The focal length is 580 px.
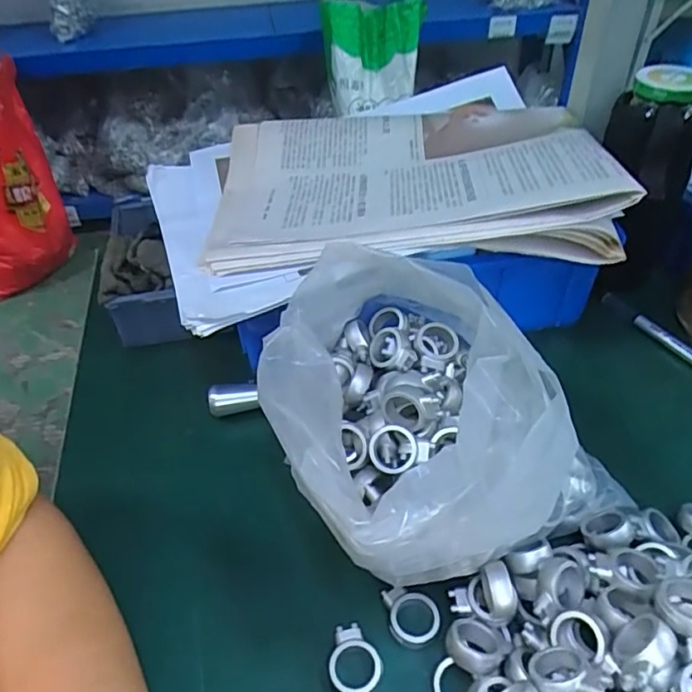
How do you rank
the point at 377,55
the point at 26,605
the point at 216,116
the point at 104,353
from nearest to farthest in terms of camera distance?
the point at 26,605
the point at 104,353
the point at 377,55
the point at 216,116

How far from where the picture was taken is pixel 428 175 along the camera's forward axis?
16.95 inches

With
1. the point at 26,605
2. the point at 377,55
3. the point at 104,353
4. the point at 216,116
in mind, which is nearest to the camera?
the point at 26,605

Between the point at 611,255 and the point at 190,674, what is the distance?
0.34 meters

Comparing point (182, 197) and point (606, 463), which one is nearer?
point (606, 463)

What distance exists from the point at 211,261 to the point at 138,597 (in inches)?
8.24

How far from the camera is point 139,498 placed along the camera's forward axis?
380mm

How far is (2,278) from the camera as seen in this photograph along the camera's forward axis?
2146 millimetres

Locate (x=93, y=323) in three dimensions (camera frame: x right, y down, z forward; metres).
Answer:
(-0.200, -0.018, 0.461)

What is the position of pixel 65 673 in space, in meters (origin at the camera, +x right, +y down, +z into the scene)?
(-0.113, 0.132, 0.236)

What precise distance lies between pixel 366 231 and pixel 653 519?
9.56 inches

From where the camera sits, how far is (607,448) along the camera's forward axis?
0.37 metres

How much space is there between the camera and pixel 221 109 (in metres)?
2.36

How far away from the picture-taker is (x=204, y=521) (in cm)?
36.6

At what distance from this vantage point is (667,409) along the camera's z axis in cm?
41.0

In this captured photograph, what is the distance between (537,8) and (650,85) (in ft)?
4.14

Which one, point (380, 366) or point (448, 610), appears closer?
point (448, 610)

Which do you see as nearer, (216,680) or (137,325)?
(216,680)

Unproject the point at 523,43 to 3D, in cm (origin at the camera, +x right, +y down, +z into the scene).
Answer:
(47.2, -80.2, 154.6)

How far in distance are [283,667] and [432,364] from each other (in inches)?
7.03

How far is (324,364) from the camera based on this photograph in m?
0.30

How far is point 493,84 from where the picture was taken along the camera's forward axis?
0.51 meters

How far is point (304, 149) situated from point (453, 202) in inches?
5.88
